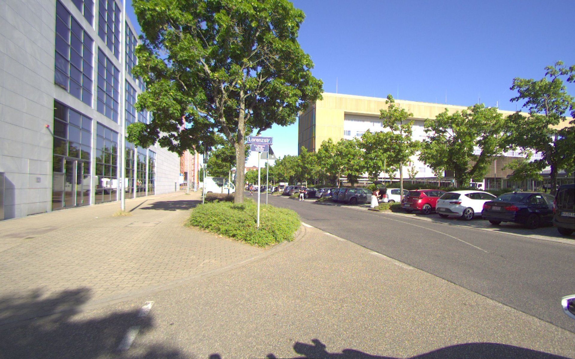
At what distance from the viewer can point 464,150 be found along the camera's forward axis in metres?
26.0

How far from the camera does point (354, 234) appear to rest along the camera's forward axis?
9.04m

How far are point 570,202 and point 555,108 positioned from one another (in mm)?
13815

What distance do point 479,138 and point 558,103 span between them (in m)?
6.87

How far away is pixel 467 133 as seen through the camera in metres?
26.5

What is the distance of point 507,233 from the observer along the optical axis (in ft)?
34.3

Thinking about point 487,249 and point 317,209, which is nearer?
point 487,249

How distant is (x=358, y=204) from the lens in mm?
23858

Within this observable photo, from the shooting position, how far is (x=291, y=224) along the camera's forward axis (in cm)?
923

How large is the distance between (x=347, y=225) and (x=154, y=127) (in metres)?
9.08

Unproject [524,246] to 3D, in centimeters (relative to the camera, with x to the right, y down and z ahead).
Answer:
(632, 166, 793)

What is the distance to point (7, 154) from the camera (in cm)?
1107

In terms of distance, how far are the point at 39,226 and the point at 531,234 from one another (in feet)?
51.4

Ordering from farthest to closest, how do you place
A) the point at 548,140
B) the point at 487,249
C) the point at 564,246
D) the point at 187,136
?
the point at 548,140
the point at 187,136
the point at 564,246
the point at 487,249

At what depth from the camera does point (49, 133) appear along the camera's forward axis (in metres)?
14.0

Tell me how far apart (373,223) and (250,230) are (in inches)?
240

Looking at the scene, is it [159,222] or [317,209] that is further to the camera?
[317,209]

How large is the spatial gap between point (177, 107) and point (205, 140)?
465 centimetres

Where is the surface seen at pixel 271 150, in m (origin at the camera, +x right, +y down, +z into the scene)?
(-0.86, -1.44, 14.00)

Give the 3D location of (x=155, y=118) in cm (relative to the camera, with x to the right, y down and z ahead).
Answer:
(-494, -222, 1082)

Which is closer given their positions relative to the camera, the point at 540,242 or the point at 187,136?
the point at 540,242

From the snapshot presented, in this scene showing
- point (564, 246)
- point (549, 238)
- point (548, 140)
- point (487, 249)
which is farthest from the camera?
point (548, 140)

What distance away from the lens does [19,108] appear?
38.4 feet
